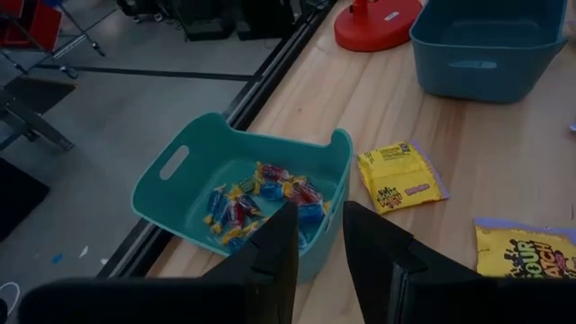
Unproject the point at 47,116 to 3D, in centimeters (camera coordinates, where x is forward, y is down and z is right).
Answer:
(265.2, -44.1, -223.3)

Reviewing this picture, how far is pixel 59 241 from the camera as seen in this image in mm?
1593

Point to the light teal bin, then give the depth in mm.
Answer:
(180, 194), 338 mm

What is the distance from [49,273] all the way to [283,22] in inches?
88.85

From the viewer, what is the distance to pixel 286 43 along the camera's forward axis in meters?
0.527

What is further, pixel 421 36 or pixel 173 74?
pixel 173 74

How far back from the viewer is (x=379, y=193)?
11.56 inches

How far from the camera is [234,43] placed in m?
2.546

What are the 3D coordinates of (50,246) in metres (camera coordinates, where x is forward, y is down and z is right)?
(1.586, 0.450, -1.316)

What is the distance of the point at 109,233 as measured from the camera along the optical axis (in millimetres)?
1533

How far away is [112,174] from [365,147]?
1937 mm

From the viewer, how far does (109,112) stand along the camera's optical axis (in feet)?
7.841

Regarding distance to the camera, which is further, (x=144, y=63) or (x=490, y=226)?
(x=144, y=63)

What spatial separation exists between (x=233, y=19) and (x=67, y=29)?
2313 millimetres

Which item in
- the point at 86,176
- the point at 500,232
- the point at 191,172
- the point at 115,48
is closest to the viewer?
the point at 500,232

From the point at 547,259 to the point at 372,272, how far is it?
0.222 meters

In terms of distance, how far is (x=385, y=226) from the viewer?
8.2 cm

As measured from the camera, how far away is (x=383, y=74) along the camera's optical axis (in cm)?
42.5
